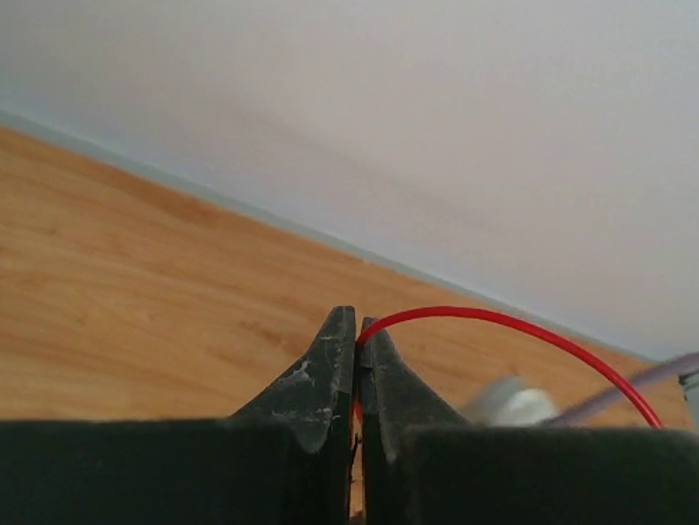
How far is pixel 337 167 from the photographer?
1.908 feet

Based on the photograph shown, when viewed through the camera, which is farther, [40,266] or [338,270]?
[338,270]

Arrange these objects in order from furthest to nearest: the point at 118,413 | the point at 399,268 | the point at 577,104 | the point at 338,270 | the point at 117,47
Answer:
the point at 399,268 > the point at 338,270 > the point at 577,104 > the point at 117,47 > the point at 118,413

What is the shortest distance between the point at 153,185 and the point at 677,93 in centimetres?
51.5

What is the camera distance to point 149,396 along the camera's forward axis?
17.72 inches

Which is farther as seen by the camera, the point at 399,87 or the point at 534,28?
the point at 399,87

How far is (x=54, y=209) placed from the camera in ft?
1.60

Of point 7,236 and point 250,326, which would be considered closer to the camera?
point 7,236

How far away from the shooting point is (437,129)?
1.771 feet

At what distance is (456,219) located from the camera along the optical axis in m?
0.65

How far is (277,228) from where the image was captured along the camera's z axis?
0.62 meters

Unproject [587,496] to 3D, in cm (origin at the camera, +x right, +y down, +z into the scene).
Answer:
(1.4, 1.4, 3.2)

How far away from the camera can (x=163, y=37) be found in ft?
1.52

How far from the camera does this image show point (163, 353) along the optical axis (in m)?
0.47

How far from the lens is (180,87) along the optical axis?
50.4 centimetres

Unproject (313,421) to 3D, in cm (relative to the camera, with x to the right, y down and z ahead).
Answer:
(-0.5, 2.2, 7.7)

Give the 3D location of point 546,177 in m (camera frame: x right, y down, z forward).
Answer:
(0.214, -0.092, 0.591)

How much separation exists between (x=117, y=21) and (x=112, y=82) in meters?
0.06

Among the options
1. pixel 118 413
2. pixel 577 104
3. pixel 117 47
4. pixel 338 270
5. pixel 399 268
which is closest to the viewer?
pixel 118 413

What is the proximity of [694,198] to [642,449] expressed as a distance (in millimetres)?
697

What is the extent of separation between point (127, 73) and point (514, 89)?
35.3 centimetres

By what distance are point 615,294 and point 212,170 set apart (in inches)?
22.59

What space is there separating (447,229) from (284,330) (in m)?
0.24
